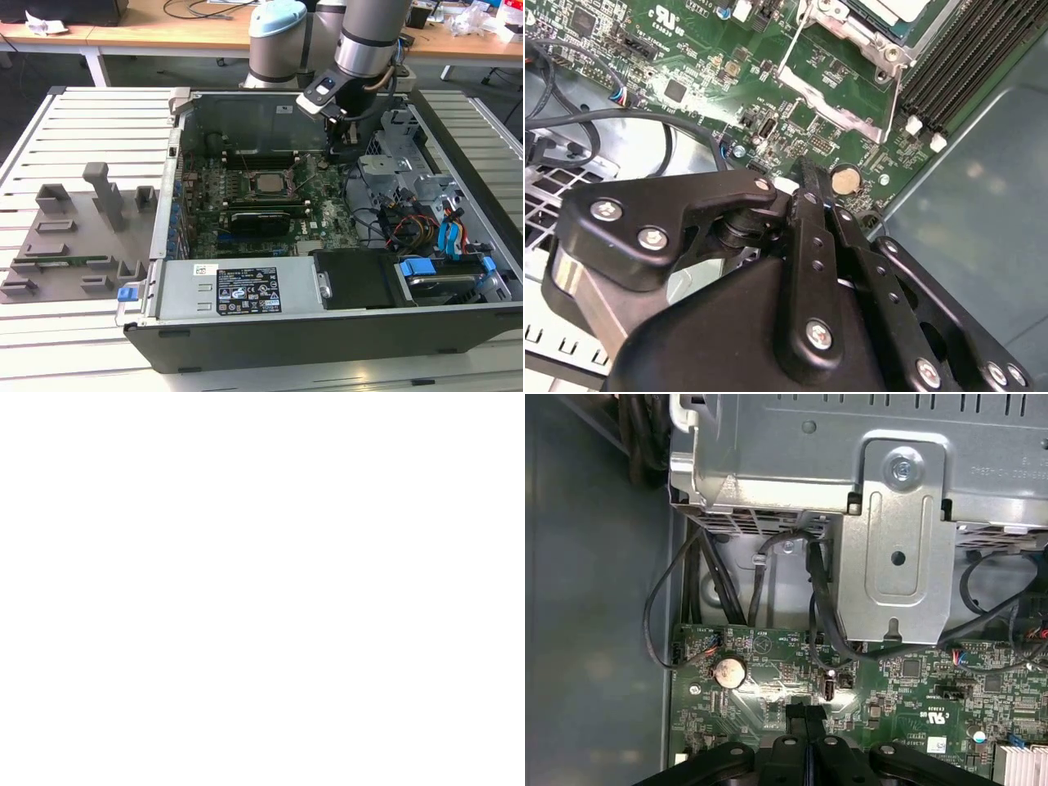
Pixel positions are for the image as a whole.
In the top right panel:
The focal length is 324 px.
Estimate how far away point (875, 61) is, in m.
0.19
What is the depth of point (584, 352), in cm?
18.6
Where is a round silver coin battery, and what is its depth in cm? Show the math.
Location: (846, 178)
Endpoints: (846, 166), (846, 196)
Size in pixels = 196 − 166 = 30 px
Actual size ≈ 2.1 cm
Depth = focal length × actual size / size in pixels = 324 × 2.1 / 30 = 22.7 cm
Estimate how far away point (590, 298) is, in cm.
6.5
